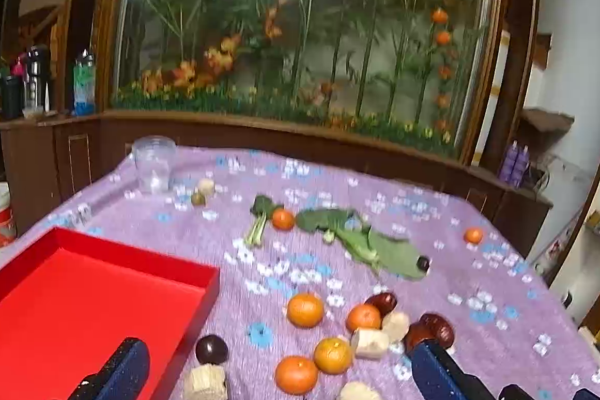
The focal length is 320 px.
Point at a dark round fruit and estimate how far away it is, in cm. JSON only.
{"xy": [211, 351], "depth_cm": 24.3}
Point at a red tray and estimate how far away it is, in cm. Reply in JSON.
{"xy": [45, 323], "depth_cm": 24.4}
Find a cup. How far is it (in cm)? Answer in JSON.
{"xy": [154, 152], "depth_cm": 47.7}
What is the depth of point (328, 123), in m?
1.344
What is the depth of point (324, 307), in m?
0.335
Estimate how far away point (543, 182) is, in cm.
130.2
